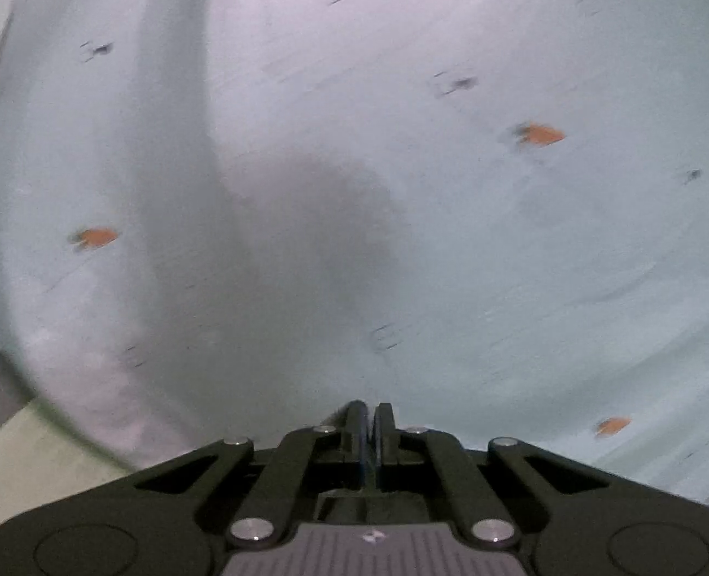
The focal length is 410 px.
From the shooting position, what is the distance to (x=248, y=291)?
20.36 inches

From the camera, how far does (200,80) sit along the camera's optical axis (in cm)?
44.3

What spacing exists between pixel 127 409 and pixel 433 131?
1.856 feet

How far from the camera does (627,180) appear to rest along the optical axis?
0.45 m

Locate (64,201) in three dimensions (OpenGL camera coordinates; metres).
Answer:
(-0.409, 0.126, -0.459)

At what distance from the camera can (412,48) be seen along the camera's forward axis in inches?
16.68

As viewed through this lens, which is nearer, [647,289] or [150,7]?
[150,7]

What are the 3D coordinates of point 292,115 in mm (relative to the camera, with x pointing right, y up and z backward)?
(-76, 207, -454)

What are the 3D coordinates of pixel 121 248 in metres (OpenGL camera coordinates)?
(-0.329, 0.058, -0.507)

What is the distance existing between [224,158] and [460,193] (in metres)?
0.29

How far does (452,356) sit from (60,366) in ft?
1.86

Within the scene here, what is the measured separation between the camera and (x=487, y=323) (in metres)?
0.52

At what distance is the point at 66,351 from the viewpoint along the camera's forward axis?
482 millimetres

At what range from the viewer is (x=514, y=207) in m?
0.47

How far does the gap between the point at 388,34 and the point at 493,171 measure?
211mm

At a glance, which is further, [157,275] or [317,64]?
[157,275]

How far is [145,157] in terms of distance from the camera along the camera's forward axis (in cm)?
47.4

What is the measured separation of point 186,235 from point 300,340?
207 mm

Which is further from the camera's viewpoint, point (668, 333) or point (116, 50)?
point (668, 333)

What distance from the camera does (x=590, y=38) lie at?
1.300 feet

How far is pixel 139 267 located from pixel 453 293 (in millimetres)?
429
